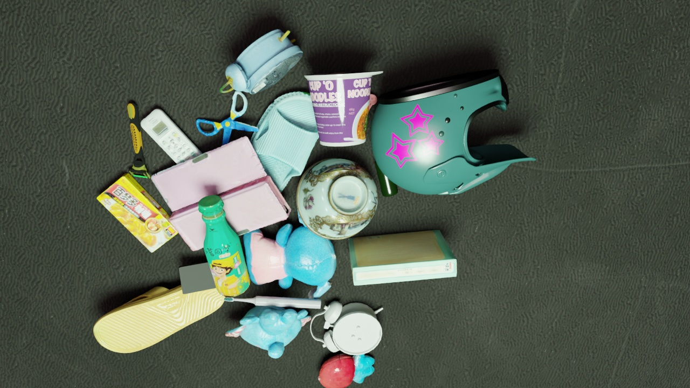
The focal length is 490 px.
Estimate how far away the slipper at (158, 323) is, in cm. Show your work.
Edges: (103, 346), (215, 288)
Physical size parallel to the image plane ~ 26.3 cm
Size in the image = sqrt((215 - 103)**2 + (346 - 288)**2) = 126 px
Distance from the camera = focal length * physical size / size in the image = 490 * 26.3 / 126 = 102.3 cm
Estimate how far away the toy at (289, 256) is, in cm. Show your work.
Edges: (245, 259), (336, 260)
Physical size parallel to the image plane ~ 18.2 cm
Size in the image = sqrt((336 - 245)**2 + (260 - 259)**2) = 91 px
Distance from the camera = focal length * physical size / size in the image = 490 * 18.2 / 91 = 98.0 cm
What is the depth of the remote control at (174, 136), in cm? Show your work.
Edges: (148, 114), (190, 158)
Physical size parallel to the image plane ~ 11.5 cm
Size in the image = sqrt((190 - 148)**2 + (158 - 114)**2) = 61 px
Distance from the camera = focal length * physical size / size in the image = 490 * 11.5 / 61 = 92.4 cm
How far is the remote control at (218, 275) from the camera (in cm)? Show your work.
Edges: (181, 287), (247, 272)
Physical size parallel to the image plane ~ 13.8 cm
Size in the image = sqrt((247 - 181)**2 + (287 - 272)**2) = 68 px
Distance from the camera = focal length * physical size / size in the image = 490 * 13.8 / 68 = 99.4 cm
